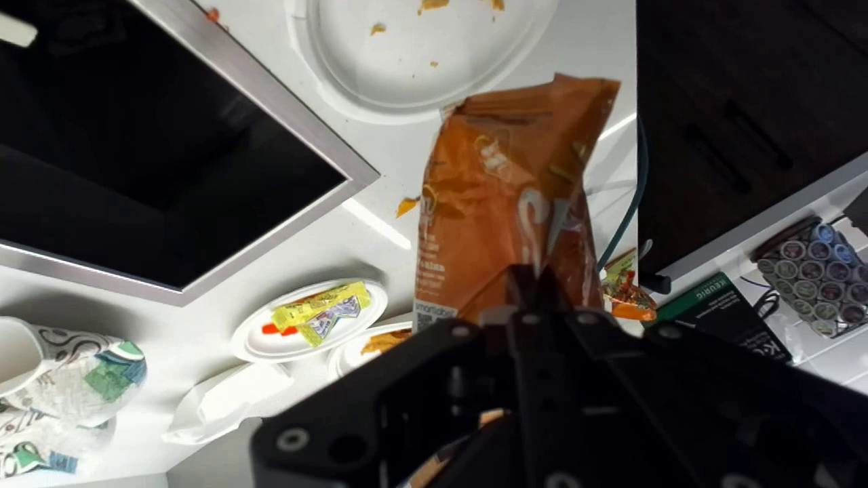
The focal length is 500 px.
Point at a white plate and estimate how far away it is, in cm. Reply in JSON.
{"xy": [258, 348], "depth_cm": 47.7}
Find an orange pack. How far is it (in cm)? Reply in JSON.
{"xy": [504, 204], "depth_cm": 15.9}
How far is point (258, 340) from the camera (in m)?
0.468
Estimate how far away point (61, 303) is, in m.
0.326
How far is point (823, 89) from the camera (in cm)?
112.0
